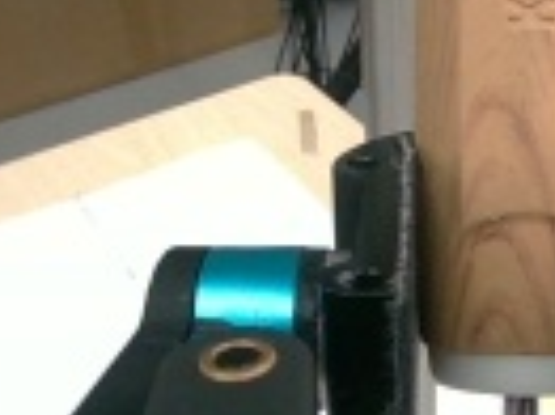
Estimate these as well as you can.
**Checking: how far is the spot at column 239, row 209 from my camera right now, in cm? Leave out the unit.**
63.7

**Give the depth of the spot at column 502, row 6 relative to the camera. Give it in cm. Leave out the unit.**
9.5

**Tell me the distance between the camera and the spot at column 2, row 315. Give it in cm. Leave out the unit.**
57.6

**Estimate the camera's range to the spot at column 485, row 120. Give it in cm. Leave out the unit.**
9.7

**What distance separates the spot at column 40, row 230 from the camera, in cm? Leave out the unit.**
64.1

**Say whether the spot at column 163, row 57 is located less than 90 centimeters from the camera that shot this. Reply YES or NO.**
NO

**distance camera the spot at column 502, row 40
Give it in cm. Leave out the unit.**
9.6

